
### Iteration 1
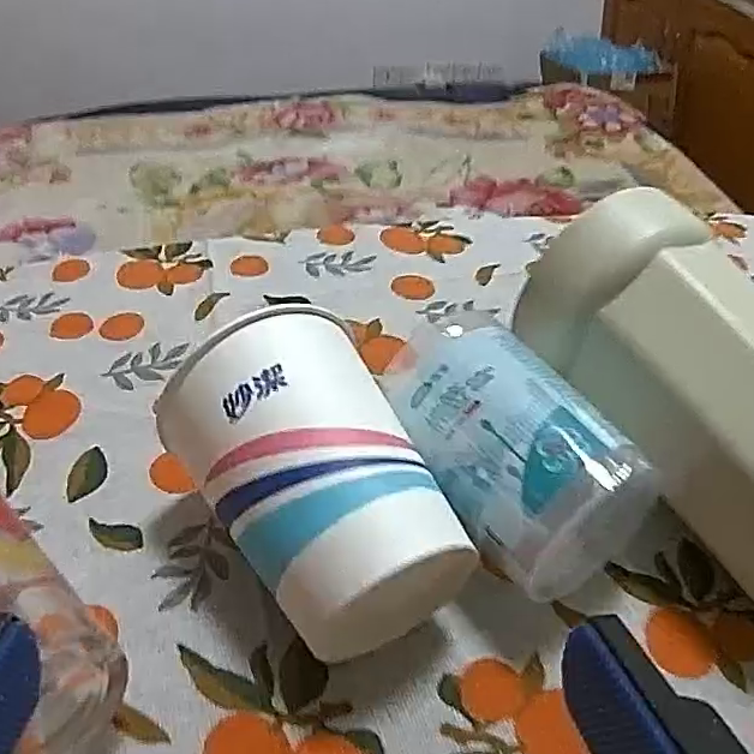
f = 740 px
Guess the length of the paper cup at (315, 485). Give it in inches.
3.9 inches

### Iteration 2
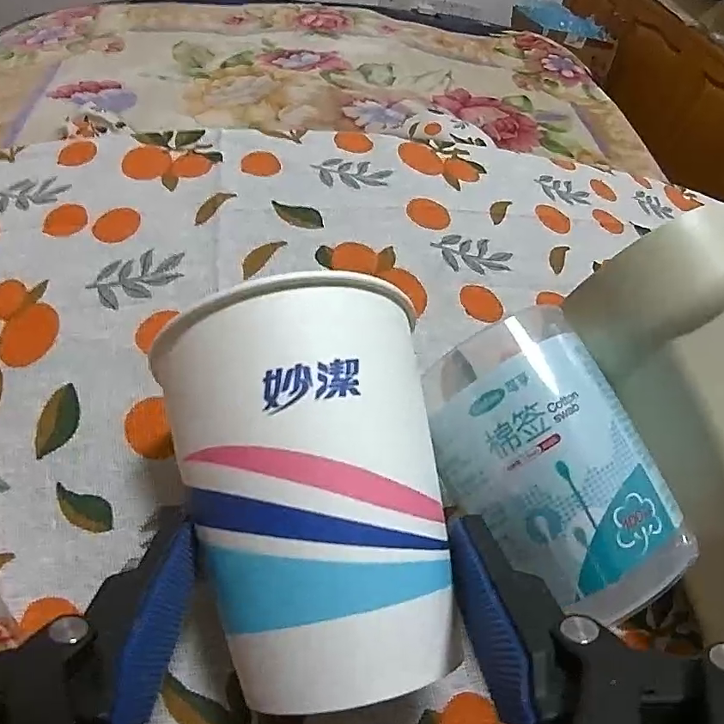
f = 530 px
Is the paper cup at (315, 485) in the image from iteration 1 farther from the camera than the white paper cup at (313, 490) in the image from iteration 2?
Yes
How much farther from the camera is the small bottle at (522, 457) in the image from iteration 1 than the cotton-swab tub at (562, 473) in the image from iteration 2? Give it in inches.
3.3 inches
